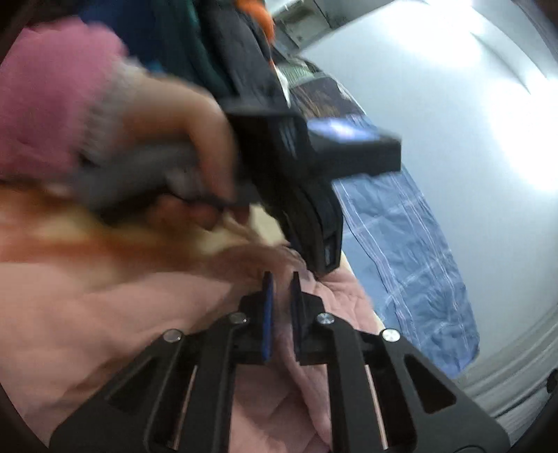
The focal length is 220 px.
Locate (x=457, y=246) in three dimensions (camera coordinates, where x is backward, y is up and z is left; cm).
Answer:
(-86.3, -12.5, -96.6)

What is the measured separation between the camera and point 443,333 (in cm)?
72.1

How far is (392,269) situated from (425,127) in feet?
2.867

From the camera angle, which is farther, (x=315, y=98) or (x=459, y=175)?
(x=315, y=98)

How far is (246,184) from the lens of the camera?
0.135m

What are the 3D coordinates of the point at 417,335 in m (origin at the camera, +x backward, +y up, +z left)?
(-0.733, -0.511, -0.636)

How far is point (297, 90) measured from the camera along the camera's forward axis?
116.8 cm

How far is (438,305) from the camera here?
2.532 ft

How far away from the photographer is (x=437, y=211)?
3.056ft

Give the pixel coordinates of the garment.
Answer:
(105, 331)

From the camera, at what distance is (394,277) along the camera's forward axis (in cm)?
81.1

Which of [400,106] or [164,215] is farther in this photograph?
[400,106]

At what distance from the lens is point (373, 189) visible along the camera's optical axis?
95.2cm

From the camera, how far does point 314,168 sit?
0.113 metres

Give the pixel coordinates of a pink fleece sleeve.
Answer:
(52, 98)

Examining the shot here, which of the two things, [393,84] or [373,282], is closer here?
[373,282]

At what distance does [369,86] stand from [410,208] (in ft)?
2.916

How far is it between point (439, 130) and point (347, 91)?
63.7cm

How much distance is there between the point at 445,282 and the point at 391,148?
1068 mm
